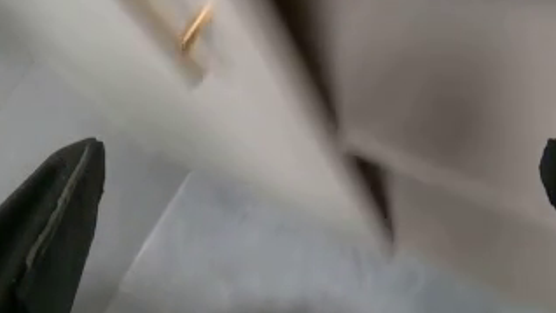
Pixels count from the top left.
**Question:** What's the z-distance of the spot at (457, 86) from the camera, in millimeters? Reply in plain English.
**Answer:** Looking through the camera, the spot at (457, 86) is about 466 mm away.

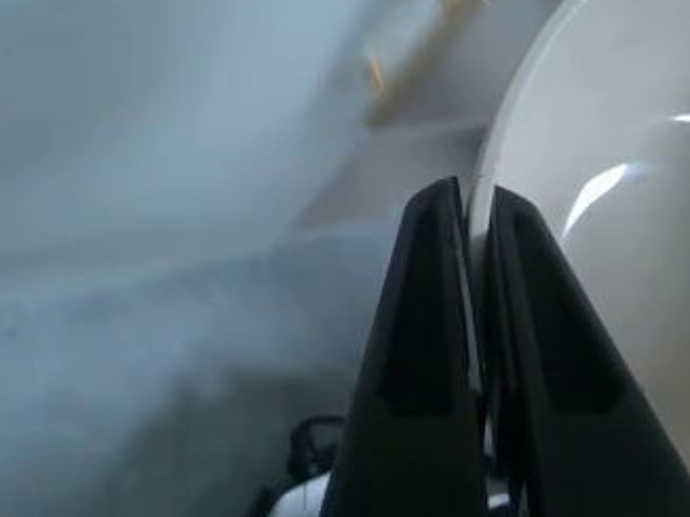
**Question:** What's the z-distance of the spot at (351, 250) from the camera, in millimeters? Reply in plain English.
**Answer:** Looking through the camera, the spot at (351, 250) is about 980 mm away.

